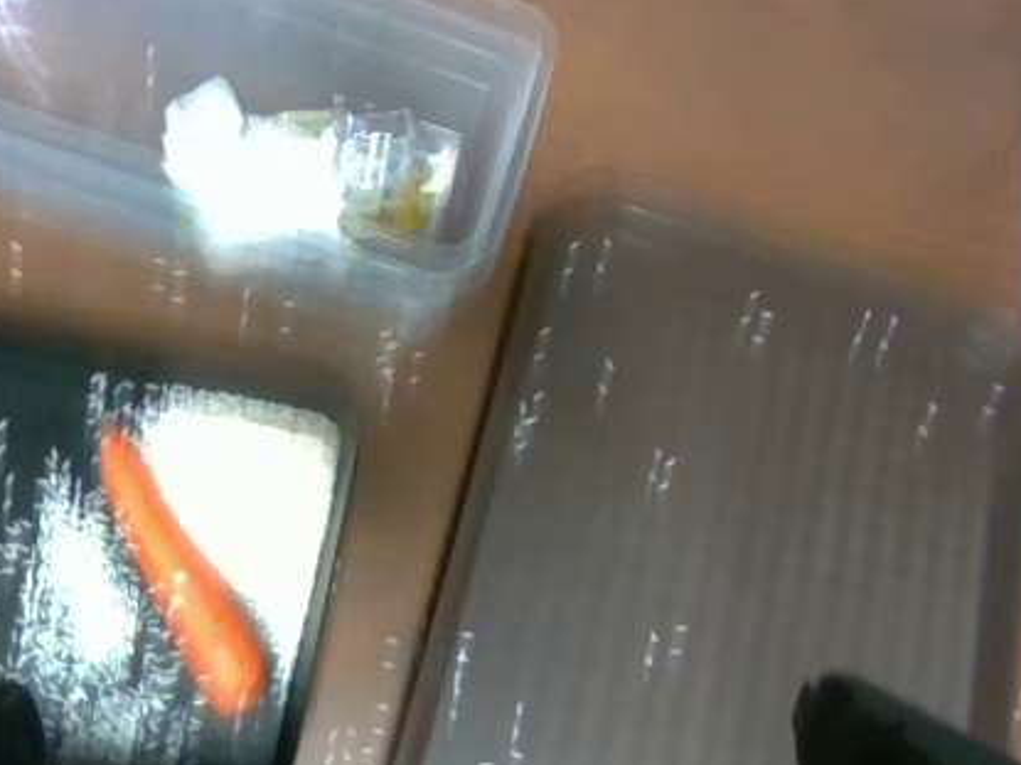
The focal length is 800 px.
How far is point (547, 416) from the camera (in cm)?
42.2
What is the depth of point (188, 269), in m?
0.42
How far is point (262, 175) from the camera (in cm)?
40.7
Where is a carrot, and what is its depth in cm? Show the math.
Pixel: (195, 598)
Edges: (108, 428), (251, 706)
Size in pixels = sqrt((251 - 108)^2 + (706 - 428)^2) = 313 px
True size: about 14.9 cm
Distance = focal length * true size / size in pixels = 800 * 14.9 / 313 = 38.1 cm
